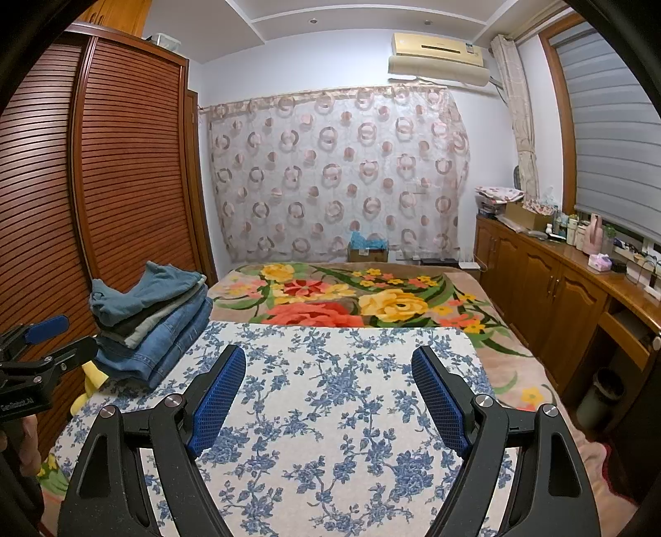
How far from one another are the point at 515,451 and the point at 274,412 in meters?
0.318

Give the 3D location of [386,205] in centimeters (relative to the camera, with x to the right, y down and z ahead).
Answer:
(45.7, -61.6, 194.7)

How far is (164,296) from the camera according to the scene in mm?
388

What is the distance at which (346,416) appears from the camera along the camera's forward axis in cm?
28.9

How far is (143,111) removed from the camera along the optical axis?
71.5cm

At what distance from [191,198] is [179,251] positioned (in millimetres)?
308

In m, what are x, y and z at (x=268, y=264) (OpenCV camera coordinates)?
(-0.370, -0.110, 1.533)

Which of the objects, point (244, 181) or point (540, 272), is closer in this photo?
point (540, 272)

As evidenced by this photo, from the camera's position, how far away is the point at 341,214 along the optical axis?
2.024m

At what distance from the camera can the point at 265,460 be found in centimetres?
23.2

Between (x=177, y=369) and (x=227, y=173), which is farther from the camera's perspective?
(x=227, y=173)

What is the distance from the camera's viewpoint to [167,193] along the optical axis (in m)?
1.016

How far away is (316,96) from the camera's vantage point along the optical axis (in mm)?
1648

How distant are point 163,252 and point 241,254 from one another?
1239 mm

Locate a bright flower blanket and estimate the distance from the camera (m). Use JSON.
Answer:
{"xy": [355, 301], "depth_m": 1.118}

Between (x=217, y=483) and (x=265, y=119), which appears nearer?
(x=217, y=483)

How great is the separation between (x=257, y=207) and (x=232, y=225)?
303 mm

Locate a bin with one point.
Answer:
[599,396]

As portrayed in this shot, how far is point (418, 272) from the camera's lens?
136.3cm
